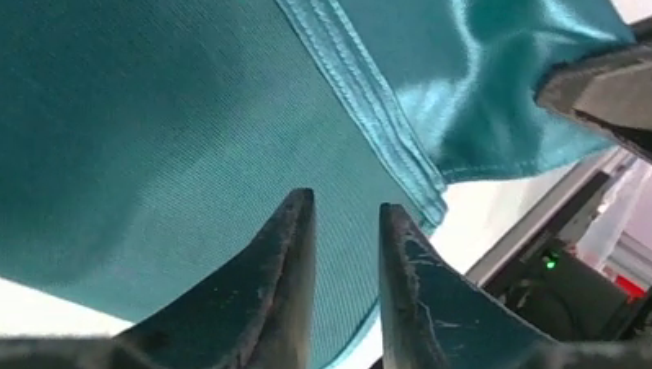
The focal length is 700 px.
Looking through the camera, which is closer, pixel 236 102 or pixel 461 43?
pixel 236 102

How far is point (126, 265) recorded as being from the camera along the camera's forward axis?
0.480 ft

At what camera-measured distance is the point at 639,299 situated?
454 mm

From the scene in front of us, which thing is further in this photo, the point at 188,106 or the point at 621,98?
the point at 621,98

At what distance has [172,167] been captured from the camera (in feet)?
0.474

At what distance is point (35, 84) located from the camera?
112 millimetres

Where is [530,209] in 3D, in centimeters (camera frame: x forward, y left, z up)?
(43.9, -12.9, -1.5)

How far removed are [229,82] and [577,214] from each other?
0.394 meters

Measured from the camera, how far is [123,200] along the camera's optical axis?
0.138 metres

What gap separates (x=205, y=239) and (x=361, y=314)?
9.8 centimetres

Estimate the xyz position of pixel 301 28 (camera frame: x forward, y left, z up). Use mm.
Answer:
(149, 5, 34)

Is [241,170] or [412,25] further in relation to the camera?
[412,25]

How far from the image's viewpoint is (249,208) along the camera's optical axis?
0.171m

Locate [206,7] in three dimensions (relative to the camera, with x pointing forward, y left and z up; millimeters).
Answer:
(129, 22, 33)

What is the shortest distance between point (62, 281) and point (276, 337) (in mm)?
69

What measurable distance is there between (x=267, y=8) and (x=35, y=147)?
52 millimetres

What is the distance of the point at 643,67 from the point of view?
202 mm

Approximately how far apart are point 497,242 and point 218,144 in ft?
0.952

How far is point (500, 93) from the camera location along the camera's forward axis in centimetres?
21.9

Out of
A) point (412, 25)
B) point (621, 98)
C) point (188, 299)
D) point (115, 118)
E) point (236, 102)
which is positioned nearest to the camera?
point (188, 299)

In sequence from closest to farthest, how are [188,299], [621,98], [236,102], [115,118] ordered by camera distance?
[188,299]
[115,118]
[236,102]
[621,98]

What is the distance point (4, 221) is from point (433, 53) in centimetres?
12.6

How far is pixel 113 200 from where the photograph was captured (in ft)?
0.445
